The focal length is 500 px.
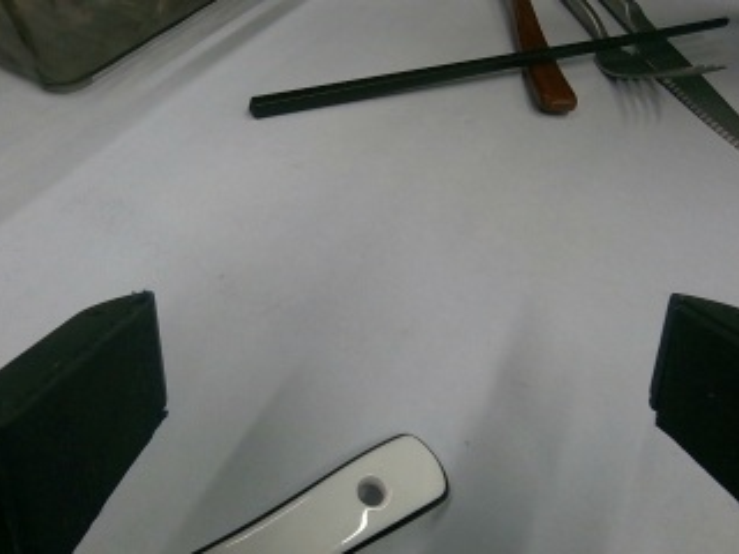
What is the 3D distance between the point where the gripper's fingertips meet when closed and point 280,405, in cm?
4.1

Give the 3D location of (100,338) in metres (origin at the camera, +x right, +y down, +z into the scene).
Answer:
(-0.039, 0.009, 0.072)

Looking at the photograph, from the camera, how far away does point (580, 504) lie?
120mm

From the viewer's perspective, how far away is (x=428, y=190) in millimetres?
176

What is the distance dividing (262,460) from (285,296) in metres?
0.046

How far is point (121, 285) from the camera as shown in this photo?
0.460 feet

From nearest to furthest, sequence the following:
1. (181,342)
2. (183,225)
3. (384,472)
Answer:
1. (384,472)
2. (181,342)
3. (183,225)

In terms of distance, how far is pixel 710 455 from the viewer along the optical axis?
69 mm

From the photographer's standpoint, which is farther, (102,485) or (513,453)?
(513,453)

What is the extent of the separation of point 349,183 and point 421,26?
11.7cm

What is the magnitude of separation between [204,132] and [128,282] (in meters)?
0.068

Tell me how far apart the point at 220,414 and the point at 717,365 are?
102 millimetres

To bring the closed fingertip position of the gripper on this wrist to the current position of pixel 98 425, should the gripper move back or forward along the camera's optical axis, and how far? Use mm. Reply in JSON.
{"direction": "back", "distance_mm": 42}

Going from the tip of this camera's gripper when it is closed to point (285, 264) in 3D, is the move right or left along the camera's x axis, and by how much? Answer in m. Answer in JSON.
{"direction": "left", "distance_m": 0.033}

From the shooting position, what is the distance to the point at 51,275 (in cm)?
13.9

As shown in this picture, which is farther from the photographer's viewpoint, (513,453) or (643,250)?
(643,250)

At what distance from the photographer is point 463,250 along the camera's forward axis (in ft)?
0.532

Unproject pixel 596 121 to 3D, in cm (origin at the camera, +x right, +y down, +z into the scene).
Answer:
(9.6, -6.6, 21.2)

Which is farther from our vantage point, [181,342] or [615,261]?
[615,261]

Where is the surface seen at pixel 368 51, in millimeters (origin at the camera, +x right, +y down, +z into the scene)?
(-1, -101, 224)

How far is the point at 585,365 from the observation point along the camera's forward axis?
143mm

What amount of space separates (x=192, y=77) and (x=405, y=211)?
0.345 feet

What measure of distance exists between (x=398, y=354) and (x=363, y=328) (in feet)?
0.040

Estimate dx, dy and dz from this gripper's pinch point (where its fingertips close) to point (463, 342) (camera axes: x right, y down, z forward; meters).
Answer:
(0.018, 0.011, 0.029)

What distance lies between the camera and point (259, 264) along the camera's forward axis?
0.492 feet

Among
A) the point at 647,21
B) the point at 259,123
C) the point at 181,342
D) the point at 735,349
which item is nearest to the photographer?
the point at 735,349

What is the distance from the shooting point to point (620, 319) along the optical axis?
15.3cm
